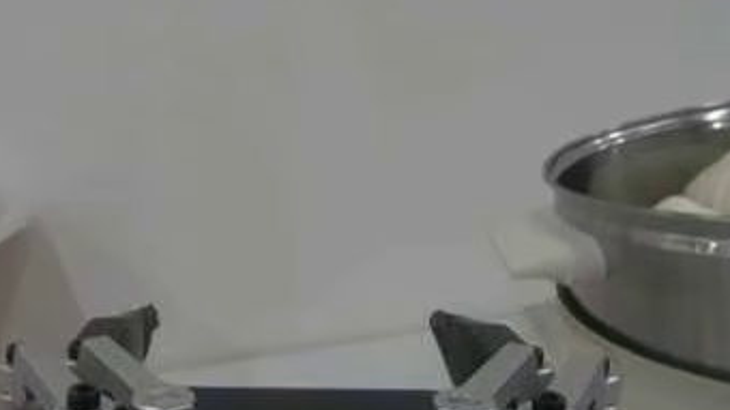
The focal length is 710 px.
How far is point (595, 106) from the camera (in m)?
0.702
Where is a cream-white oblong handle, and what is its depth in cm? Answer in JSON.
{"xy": [546, 252], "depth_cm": 36.0}
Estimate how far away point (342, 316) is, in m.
0.753
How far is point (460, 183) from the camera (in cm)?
72.6
